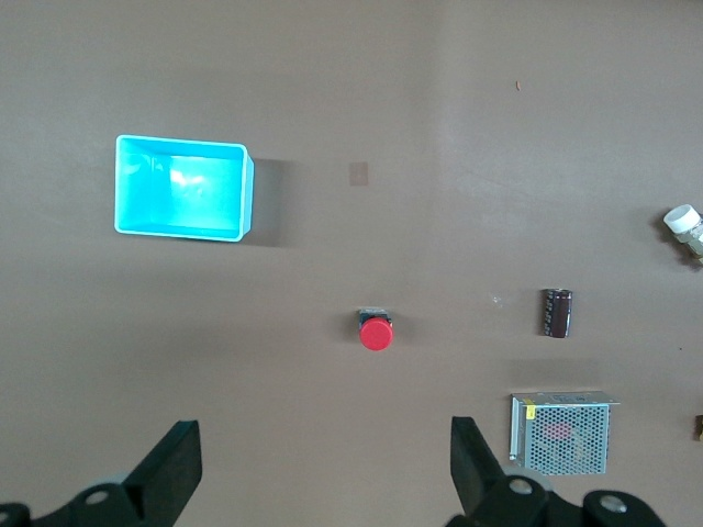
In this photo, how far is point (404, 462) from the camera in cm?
59.0

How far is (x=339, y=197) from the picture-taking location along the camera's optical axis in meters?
0.548

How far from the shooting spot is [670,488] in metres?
0.602

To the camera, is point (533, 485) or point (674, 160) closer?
point (533, 485)

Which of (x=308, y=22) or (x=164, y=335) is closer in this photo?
(x=308, y=22)

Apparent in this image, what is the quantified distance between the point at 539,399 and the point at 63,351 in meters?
0.639

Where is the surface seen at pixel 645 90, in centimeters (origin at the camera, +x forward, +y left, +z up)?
(54.0, -37.2, 22.8)

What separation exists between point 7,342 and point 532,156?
73.1 centimetres

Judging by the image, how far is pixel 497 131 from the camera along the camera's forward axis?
0.542 meters

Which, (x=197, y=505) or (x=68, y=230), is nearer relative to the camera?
(x=68, y=230)

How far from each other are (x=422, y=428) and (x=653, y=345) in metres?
0.336

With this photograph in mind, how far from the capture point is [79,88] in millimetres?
527

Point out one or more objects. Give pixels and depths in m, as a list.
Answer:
- red button (376,332): 0.493 m
- cyan box (247,198): 0.505 m

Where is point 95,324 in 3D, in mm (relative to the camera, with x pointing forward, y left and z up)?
(559, 344, -74)

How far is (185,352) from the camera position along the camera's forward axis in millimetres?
566

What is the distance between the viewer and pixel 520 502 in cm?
9.8

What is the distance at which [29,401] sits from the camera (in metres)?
0.569

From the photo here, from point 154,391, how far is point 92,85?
15.81 inches
